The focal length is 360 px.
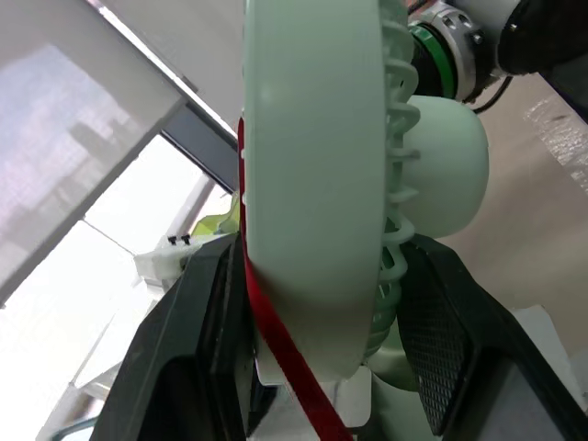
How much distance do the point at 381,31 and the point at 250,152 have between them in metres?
0.032

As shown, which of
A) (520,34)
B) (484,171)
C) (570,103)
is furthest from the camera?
(570,103)

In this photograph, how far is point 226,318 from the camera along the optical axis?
0.060m

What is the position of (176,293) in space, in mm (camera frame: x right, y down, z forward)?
(-20, 13, 64)

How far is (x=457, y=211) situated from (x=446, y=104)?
36 millimetres

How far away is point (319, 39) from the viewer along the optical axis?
0.062 meters

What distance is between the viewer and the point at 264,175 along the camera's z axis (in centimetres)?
6.1

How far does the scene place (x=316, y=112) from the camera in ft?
0.198

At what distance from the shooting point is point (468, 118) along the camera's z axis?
0.112 m

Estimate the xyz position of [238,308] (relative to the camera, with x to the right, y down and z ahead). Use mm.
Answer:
(-9, 15, 62)

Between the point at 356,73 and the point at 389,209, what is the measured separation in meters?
0.025

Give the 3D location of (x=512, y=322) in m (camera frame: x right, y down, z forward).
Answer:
(0.037, 0.017, 0.060)

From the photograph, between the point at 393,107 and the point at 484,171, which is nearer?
the point at 393,107

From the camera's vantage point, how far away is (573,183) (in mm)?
264

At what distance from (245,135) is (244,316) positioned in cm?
3.2

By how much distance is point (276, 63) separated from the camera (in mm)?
60

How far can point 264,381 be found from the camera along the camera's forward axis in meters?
0.080

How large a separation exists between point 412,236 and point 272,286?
0.095 feet

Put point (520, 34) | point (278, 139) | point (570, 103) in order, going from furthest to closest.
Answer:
point (570, 103) > point (520, 34) > point (278, 139)

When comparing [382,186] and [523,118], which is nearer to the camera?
[382,186]

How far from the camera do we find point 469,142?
10.9cm

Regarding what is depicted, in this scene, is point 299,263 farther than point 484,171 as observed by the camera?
No

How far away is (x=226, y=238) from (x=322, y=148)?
34 mm
